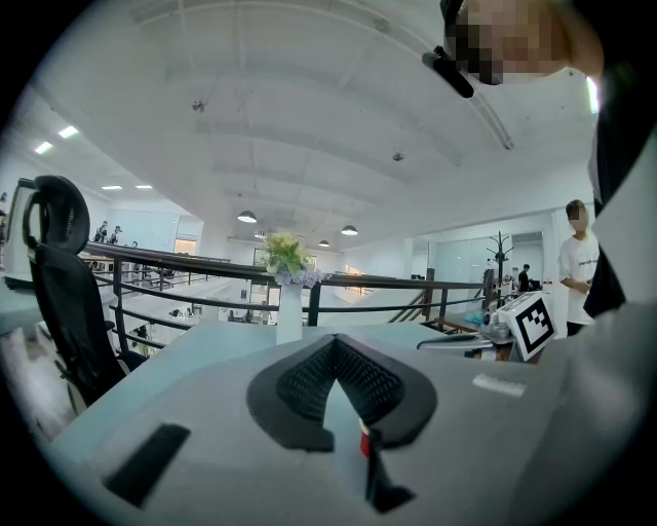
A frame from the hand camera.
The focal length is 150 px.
Operator: I want to know how far the surface at (402,217) is from the camera.
Robot: The surface at (402,217) sits about 4.23 m away.
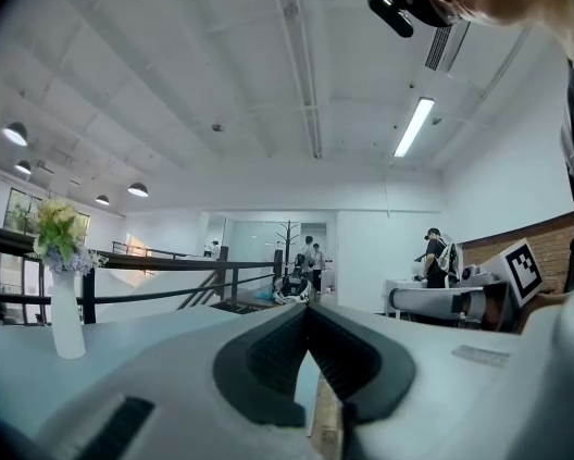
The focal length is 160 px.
Operator: I want to know how far the black railing at (171,263) is from the camera.
Robot: The black railing at (171,263) sits about 0.99 m away.
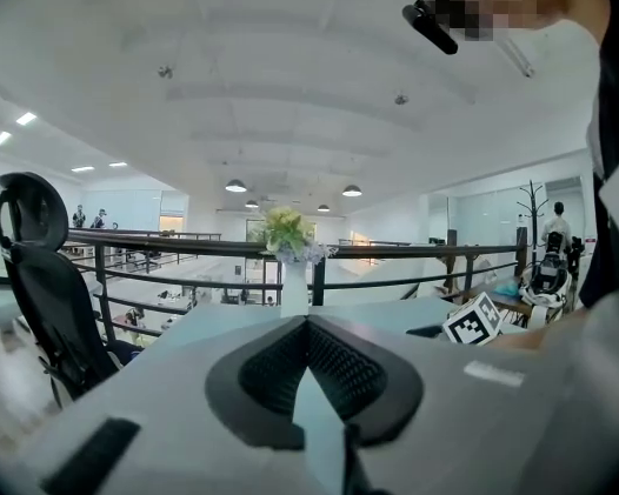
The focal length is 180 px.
Operator: I want to know how far the surface at (206,318) is from the camera.
Robot: The surface at (206,318) sits about 0.58 m away.
